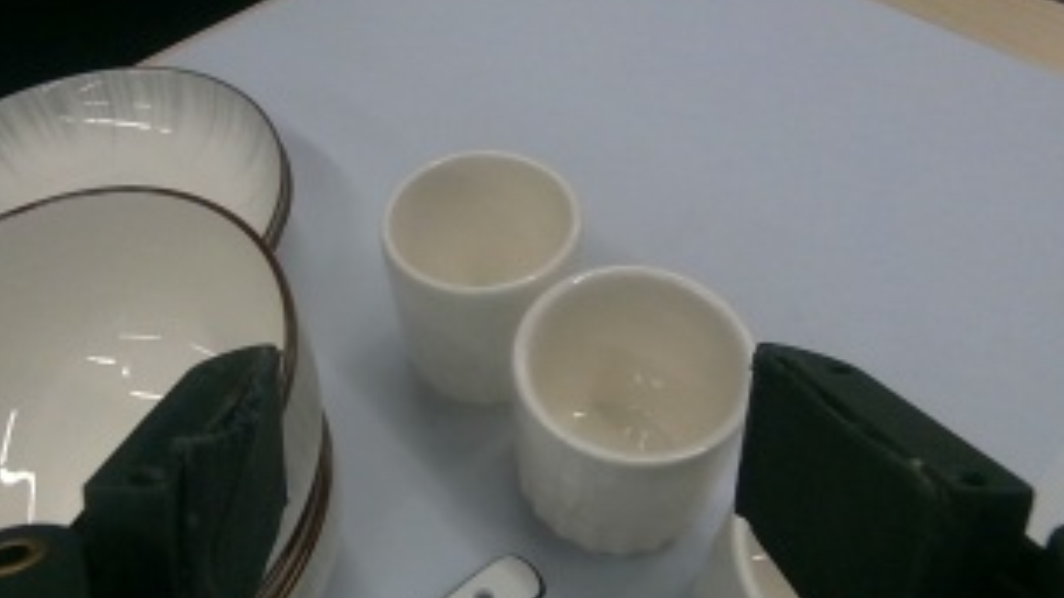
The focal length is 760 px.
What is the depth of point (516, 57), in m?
0.395
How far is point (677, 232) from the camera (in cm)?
31.5
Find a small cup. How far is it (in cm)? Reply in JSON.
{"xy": [484, 211], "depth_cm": 26.5}
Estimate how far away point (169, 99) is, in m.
0.352
